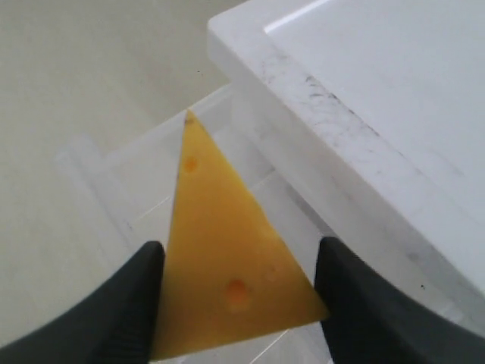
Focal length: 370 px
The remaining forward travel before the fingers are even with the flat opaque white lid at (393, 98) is 54 millimeters.
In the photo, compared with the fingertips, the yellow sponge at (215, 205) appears higher.
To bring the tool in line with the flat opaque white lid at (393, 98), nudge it right.
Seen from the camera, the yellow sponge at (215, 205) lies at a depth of 119 millimeters.
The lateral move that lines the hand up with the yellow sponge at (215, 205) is 7 millimeters left.
